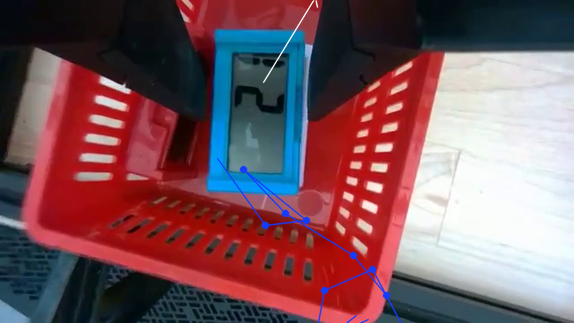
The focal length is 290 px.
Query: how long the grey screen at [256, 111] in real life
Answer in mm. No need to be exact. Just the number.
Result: 42
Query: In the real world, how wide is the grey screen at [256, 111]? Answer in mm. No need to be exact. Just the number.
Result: 19
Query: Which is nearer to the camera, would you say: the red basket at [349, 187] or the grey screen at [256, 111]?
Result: grey screen
